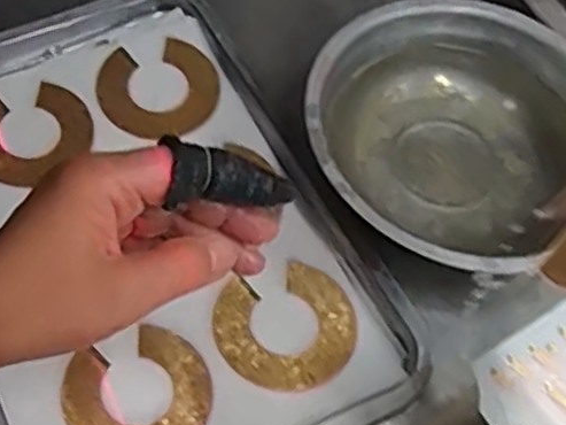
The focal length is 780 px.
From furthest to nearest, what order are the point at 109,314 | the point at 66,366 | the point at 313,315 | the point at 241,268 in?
the point at 313,315 > the point at 66,366 > the point at 241,268 > the point at 109,314

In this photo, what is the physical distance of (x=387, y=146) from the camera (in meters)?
0.556

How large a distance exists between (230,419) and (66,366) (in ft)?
0.325

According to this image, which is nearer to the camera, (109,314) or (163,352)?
(109,314)

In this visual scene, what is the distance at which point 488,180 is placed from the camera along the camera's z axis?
55.3cm

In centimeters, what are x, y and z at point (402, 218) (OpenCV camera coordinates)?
(7.6, 0.6, 53.0)

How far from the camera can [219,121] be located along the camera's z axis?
1.754 feet

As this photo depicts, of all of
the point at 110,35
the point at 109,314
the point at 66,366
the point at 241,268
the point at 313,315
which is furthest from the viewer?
the point at 110,35

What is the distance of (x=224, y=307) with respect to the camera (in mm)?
466

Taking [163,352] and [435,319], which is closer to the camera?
[163,352]

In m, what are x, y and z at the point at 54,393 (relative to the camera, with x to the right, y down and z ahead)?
(-0.130, 0.103, 0.423)

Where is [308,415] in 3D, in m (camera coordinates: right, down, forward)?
(0.013, 0.114, 0.433)

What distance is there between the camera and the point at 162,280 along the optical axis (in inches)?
11.47

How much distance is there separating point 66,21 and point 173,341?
0.820 feet

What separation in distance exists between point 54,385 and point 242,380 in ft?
0.355

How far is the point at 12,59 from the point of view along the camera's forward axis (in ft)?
1.756

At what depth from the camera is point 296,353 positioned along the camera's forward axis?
0.460m

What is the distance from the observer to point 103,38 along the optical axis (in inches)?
21.95

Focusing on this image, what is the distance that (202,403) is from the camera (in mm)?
433

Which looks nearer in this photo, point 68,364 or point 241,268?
point 241,268

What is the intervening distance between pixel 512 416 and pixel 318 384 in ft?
0.343

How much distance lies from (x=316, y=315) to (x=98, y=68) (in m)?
0.234
